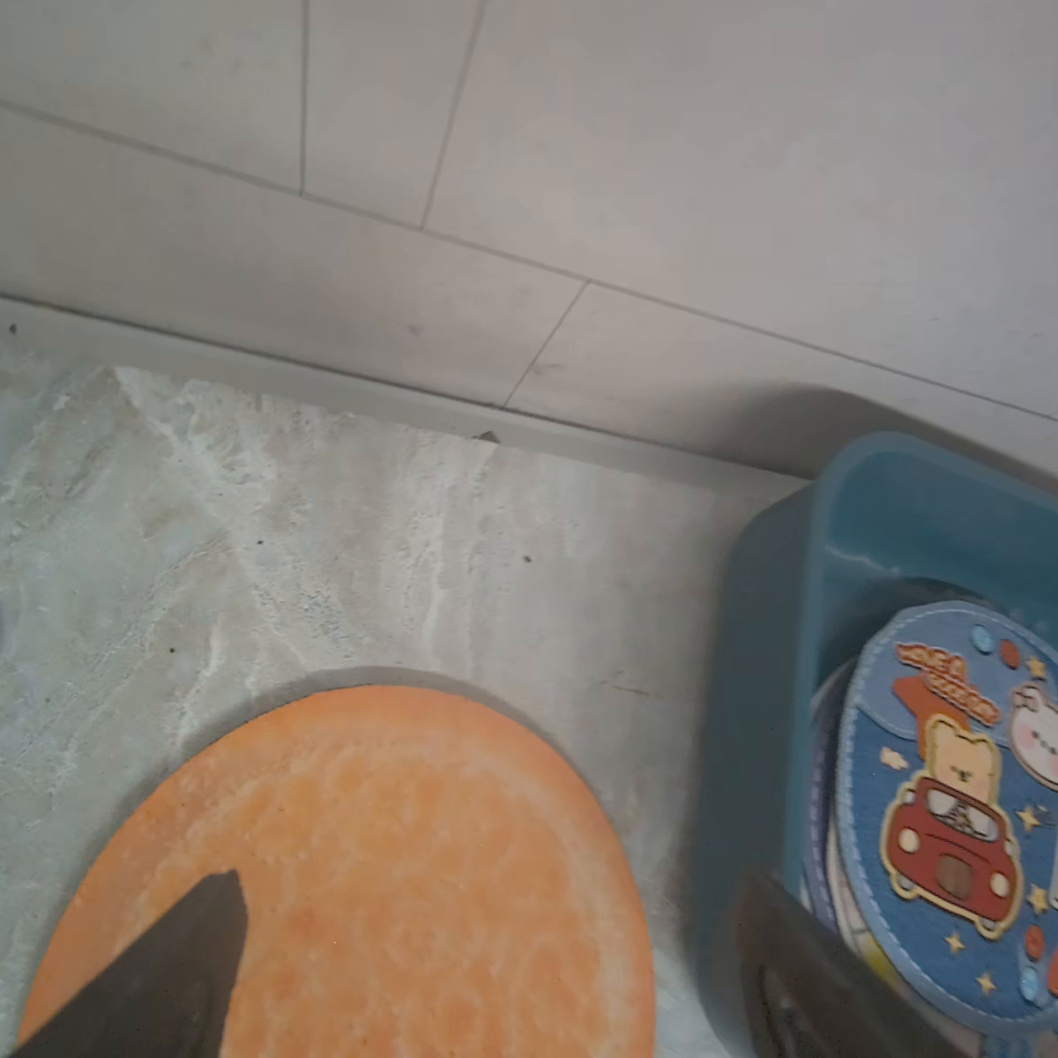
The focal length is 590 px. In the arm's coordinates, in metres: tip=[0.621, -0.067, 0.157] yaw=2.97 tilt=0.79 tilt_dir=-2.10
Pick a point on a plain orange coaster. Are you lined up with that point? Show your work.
Plain orange coaster: at (385, 823)
Spot straight below the gripper: (383, 785)
Error right in the image ≈ 0.001 m
Error up in the image ≈ -0.013 m
Image right, in the arm's axes = (cos(yaw), sin(yaw)) = (cos(2.97), sin(2.97)) = (-0.985, 0.171)
Image up, in the arm's axes = (-sin(yaw), cos(yaw)) = (-0.171, -0.985)
Move = error right * image right + error up * image up = 0.001 * (-0.985, 0.171) + (-0.013) * (-0.171, -0.985) = (0.001, 0.013) m
Target = tip + move = (0.621, -0.067) + (0.001, 0.013) = (0.622, -0.054) m
Length of the move = sqrt(0.001^2 + 0.013^2) = 0.013 m
Lined up (within 0.02 m)? 0.013 < 0.02, so yes
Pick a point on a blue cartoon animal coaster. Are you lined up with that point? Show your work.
Blue cartoon animal coaster: at (972, 808)
Spot straight below the gripper: (383, 785)
Error right in the image ≈ 0.263 m
Error up in the image ≈ -0.017 m
Image right, in the arm's axes = (cos(yaw), sin(yaw)) = (cos(2.97), sin(2.97)) = (-0.985, 0.171)
Image up, in the arm's axes = (-sin(yaw), cos(yaw)) = (-0.171, -0.985)
Move = error right * image right + error up * image up = 0.263 * (-0.985, 0.171) + (-0.017) * (-0.171, -0.985) = (-0.256, 0.062) m
Target = tip + move = (0.621, -0.067) + (-0.256, 0.062) = (0.365, -0.005) m
Length of the move = sqrt((-0.256)^2 + 0.062^2) = 0.263 m
Lined up (within 0.02 m)? 0.263 >= 0.02, so no
